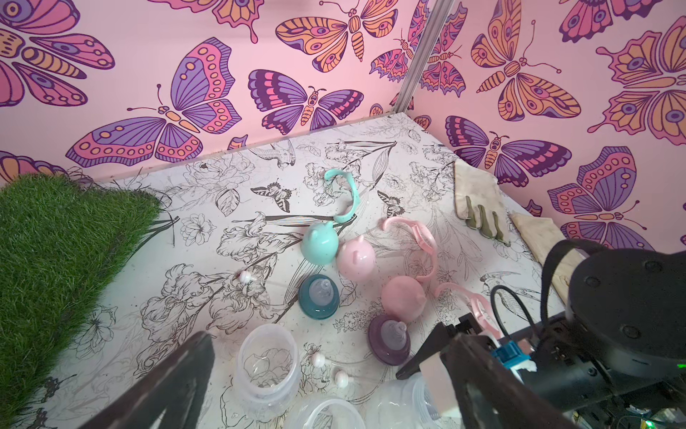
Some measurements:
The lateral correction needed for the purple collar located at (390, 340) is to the right.
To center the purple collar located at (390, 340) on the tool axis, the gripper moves 0.085 m to the right and 0.227 m down.
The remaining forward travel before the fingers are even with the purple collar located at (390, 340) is 0.170 m.
